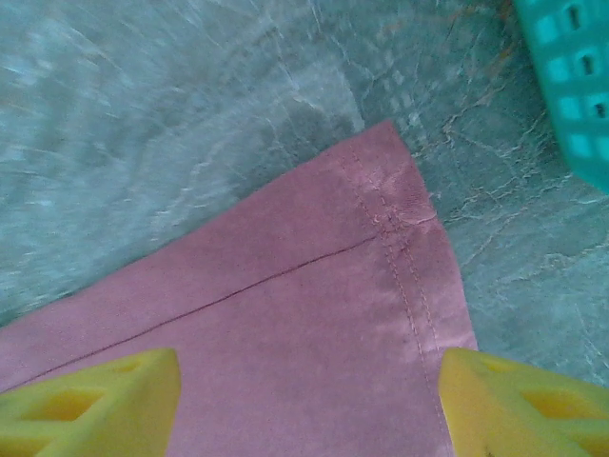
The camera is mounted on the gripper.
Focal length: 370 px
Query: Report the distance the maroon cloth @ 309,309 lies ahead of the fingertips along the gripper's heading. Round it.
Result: 4 centimeters
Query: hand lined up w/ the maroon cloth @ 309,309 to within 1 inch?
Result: Yes
